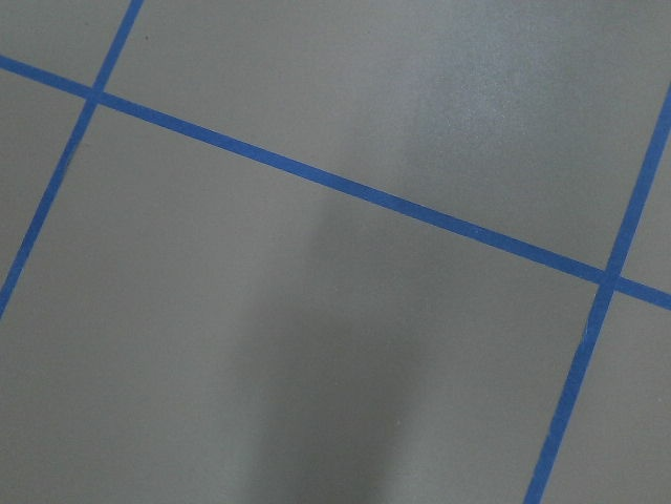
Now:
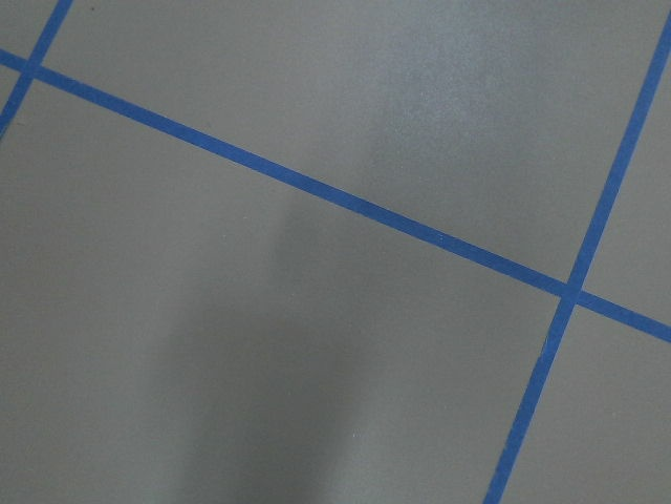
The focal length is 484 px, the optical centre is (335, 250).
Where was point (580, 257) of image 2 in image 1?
[617, 244]
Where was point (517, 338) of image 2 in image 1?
[556, 326]
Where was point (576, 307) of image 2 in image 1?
[615, 293]
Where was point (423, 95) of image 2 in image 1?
[453, 95]
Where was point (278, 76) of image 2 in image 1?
[315, 86]
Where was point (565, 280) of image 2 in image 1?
[603, 268]
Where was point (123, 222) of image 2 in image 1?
[179, 228]
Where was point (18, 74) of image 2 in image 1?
[84, 100]
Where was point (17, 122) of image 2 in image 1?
[84, 143]
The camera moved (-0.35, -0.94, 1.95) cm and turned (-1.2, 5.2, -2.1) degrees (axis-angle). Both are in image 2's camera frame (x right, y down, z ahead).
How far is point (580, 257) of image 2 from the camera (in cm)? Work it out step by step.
In image 1: (617, 244)
Lens distortion: small
Without the rotation = (617, 244) rotated by (1.2, -5.2, 2.1) degrees = (561, 243)
Shift in x = 561 − 580 = -19 px
Pixels from centre = 561 − 335 = 226 px
Depth = (focal length × move right − pixels from centre × move ahead) / shift = (484 × (-0.35) − 226 × 1.95) / (-19) = (-169.4 − 440.7) / (-19) = -610.1 / (-19) = 32.1 cm
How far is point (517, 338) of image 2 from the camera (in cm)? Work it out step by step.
In image 1: (556, 326)
Lens distortion: small
Without the rotation = (556, 326) rotated by (1.2, -5.2, 2.1) degrees = (502, 320)
Shift in y = 320 − 338 = -18 px
Pixels from centre = 320 − 250 = 70 px
Depth = (focal length × move down − pixels from centre × move ahead) / shift = (484 × (-0.94) − 70 × 1.95) / (-18) = (-454.96 − 136.5) / (-18) = -591.46 / (-18) = 32.9 cm
